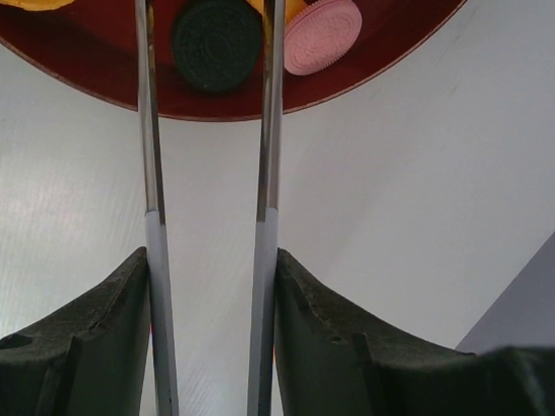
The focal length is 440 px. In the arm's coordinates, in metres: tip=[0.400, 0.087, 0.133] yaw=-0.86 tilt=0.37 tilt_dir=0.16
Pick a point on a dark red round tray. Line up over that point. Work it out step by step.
Dark red round tray: at (76, 39)
Going straight down, the gripper lands at: (171, 122)
Offset right in the image ≈ -0.044 m
Offset up in the image ≈ 0.048 m
Image right, in the arm's axes = (cos(yaw), sin(yaw)) = (cos(-0.86), sin(-0.86)) = (0.652, -0.758)
Image up, in the arm's axes = (-sin(yaw), cos(yaw)) = (0.758, 0.652)
Move = offset right × image right + offset up × image up = -0.044 × (0.652, -0.758) + 0.048 × (0.758, 0.652) = (0.008, 0.065) m
Goal = tip + move = (0.400, 0.087) + (0.008, 0.065) = (0.408, 0.152) m
Distance to move = √(0.008² + 0.065²) = 0.065 m
Lined up already (within 0.02 m)? 0.065 ≥ 0.02, so no
